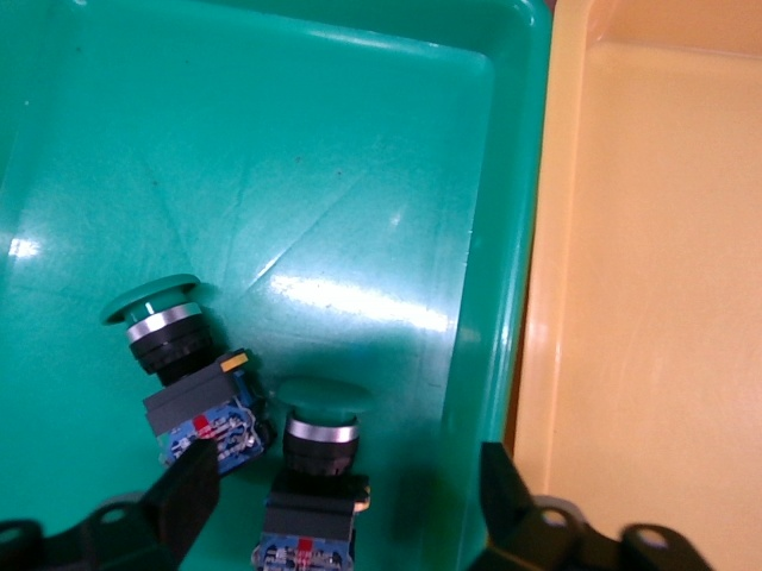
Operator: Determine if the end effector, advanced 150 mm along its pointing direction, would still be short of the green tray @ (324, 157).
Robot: No
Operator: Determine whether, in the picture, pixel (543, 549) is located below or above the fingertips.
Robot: Below
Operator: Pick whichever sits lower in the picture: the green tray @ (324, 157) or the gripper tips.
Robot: The gripper tips
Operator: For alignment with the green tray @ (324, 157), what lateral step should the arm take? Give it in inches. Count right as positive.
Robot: -0.6
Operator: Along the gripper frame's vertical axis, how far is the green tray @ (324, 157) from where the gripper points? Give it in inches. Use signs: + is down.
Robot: -4.5
